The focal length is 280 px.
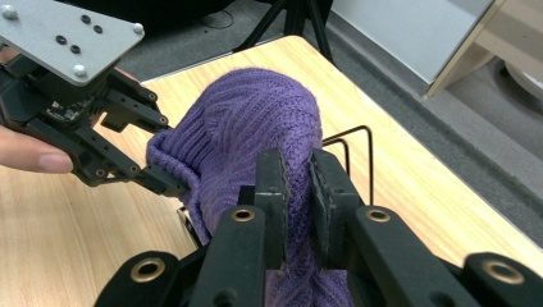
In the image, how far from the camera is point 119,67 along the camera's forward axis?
1377 mm

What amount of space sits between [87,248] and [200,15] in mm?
1566

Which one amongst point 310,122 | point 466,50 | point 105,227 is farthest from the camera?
point 466,50

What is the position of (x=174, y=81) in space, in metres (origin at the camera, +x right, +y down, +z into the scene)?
(-0.166, -0.125, 0.480)

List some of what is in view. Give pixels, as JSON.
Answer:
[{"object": "knit", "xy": [256, 120]}]

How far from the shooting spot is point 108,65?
14.9cm

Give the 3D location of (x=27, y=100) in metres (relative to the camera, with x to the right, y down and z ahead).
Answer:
(-0.145, -0.031, 0.164)

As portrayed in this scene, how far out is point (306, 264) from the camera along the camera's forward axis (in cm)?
9.2

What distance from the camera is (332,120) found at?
45.8cm

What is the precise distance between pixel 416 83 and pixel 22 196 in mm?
1527

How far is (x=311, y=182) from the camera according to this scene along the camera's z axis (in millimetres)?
94

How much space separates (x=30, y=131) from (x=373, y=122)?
17.16 inches

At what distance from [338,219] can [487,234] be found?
16.16 inches

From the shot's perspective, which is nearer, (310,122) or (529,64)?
(310,122)

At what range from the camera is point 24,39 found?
130 millimetres

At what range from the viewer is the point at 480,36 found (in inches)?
43.54

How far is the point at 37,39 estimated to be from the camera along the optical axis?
0.436 ft

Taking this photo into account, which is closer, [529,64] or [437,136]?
[529,64]
